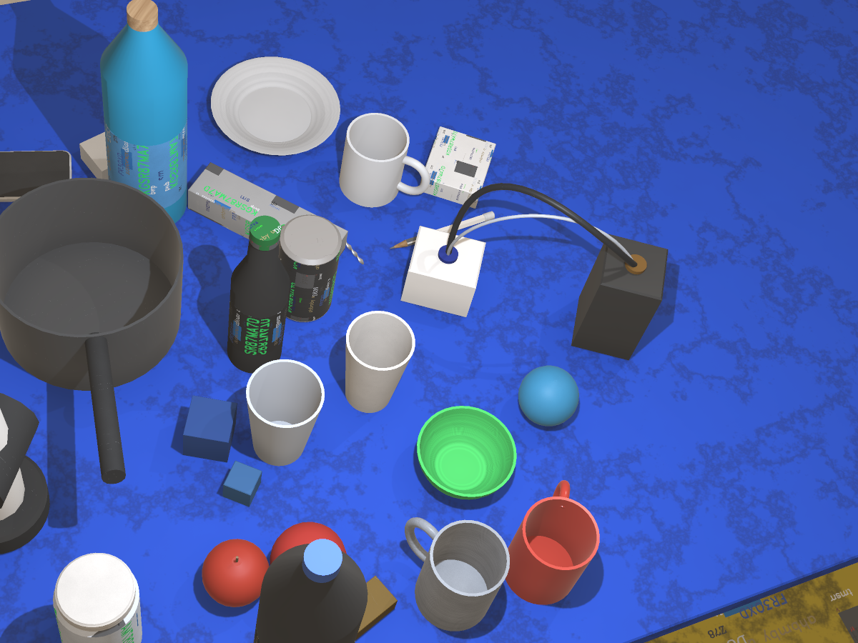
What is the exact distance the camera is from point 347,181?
158.8 centimetres

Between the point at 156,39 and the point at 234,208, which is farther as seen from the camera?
the point at 234,208

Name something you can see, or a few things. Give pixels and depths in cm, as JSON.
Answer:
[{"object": "bottle", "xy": [258, 299], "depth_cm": 134.3}, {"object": "block", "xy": [242, 484], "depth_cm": 135.9}]

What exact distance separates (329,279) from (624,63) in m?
0.596

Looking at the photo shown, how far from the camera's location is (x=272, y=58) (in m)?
1.682

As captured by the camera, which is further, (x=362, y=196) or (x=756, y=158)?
(x=756, y=158)

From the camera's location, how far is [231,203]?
60.41 inches

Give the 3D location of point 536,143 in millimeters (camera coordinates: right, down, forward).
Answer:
(137, -227, 1704)

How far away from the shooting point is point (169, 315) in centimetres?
140.0

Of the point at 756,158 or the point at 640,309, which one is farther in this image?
the point at 756,158

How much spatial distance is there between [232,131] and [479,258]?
35.0 cm

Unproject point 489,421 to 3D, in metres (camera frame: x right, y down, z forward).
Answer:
(0.065, 0.107, 1.437)

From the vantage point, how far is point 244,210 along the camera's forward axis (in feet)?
5.026

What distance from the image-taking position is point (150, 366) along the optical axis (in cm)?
143.9

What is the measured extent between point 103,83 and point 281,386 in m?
0.360

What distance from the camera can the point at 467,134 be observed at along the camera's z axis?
1694 millimetres

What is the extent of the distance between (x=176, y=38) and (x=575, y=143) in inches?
20.76

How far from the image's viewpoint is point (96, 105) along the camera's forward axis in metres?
1.627
